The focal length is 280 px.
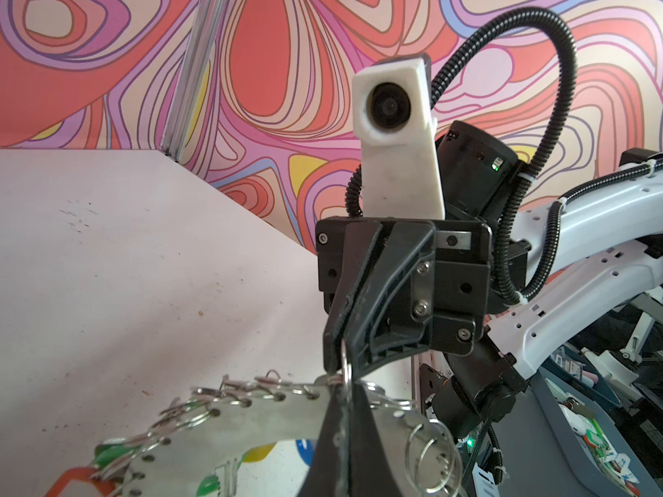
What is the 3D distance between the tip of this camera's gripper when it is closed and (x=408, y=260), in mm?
61

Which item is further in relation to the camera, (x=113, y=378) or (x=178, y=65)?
(x=178, y=65)

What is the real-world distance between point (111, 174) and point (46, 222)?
0.594 feet

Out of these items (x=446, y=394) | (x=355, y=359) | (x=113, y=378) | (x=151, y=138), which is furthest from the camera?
(x=151, y=138)

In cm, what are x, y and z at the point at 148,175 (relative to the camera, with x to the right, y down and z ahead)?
(-36.2, -13.6, 57.2)

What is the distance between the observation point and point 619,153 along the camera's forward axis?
50.9cm

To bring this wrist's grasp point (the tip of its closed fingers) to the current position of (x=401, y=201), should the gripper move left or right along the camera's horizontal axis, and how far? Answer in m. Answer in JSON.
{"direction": "right", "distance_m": 0.036}

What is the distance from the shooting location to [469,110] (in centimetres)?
55.0

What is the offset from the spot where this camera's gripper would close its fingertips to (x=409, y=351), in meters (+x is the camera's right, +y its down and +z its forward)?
(0.034, -0.002, 0.041)

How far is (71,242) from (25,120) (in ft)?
0.894

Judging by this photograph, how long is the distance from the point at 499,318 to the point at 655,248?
0.578ft

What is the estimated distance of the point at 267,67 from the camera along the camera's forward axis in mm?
640

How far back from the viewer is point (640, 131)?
491 mm

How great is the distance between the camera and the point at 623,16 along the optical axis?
449 millimetres

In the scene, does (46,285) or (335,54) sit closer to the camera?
(46,285)

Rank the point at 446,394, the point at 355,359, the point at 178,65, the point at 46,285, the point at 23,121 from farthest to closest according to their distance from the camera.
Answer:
the point at 178,65 > the point at 23,121 > the point at 446,394 > the point at 46,285 > the point at 355,359

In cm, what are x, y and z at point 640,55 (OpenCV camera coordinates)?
(55.1, -32.1, 45.8)

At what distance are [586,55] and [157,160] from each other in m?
0.884

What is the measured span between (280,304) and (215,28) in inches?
24.02

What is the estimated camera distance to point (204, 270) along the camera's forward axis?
0.438 m

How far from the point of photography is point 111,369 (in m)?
0.273

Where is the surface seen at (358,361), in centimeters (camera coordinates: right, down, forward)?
(1.0, 3.7, 9.9)

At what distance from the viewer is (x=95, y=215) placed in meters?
0.420

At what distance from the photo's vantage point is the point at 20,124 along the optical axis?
46.9 centimetres

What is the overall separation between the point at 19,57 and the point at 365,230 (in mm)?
606

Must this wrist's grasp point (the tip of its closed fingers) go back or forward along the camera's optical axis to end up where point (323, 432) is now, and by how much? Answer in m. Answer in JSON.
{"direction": "back", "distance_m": 0.022}

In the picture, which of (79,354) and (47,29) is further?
(47,29)
